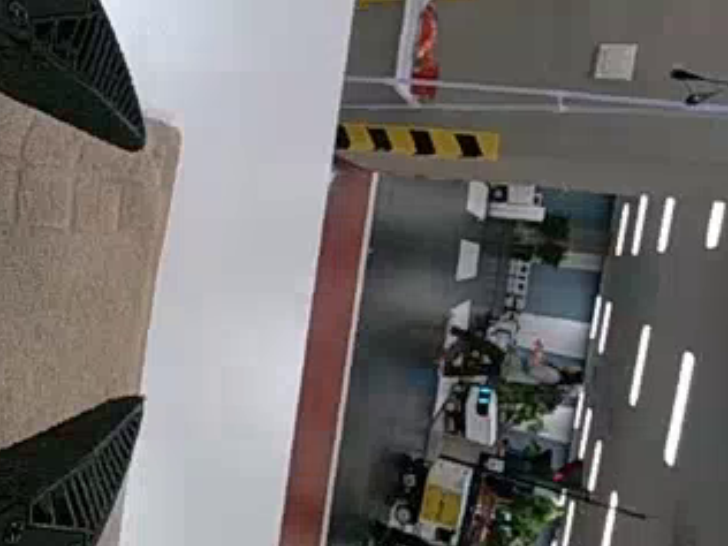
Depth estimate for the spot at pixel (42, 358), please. roughly 0.24 m
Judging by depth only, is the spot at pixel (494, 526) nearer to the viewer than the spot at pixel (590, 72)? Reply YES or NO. NO
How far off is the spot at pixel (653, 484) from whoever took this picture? roughly 6.12 m
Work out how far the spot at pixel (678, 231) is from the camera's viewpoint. roughly 6.90 m
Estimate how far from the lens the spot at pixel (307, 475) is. roughly 3.08 m
